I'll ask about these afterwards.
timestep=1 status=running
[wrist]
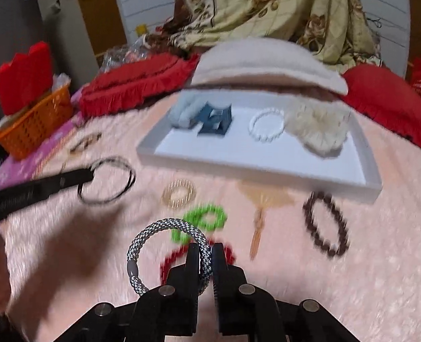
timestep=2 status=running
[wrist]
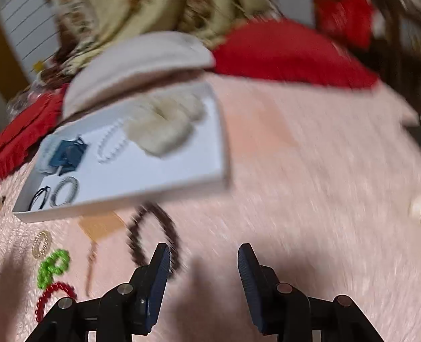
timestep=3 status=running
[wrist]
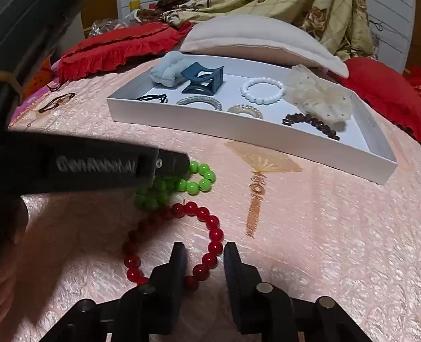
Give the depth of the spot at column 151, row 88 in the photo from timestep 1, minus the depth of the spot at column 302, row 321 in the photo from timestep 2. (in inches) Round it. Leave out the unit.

15

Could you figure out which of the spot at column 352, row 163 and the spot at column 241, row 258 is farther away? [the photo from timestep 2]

spot at column 352, row 163

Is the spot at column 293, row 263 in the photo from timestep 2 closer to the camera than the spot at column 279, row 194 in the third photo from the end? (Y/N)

Y

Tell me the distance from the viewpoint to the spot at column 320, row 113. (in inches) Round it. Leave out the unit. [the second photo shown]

11

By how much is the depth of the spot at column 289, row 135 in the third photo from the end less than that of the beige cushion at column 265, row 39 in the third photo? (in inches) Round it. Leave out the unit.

2

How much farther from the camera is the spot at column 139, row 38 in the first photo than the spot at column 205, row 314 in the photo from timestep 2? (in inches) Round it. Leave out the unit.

31

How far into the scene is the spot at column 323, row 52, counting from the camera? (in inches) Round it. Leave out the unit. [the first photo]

30

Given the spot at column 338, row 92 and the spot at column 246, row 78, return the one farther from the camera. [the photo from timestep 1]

spot at column 246, row 78

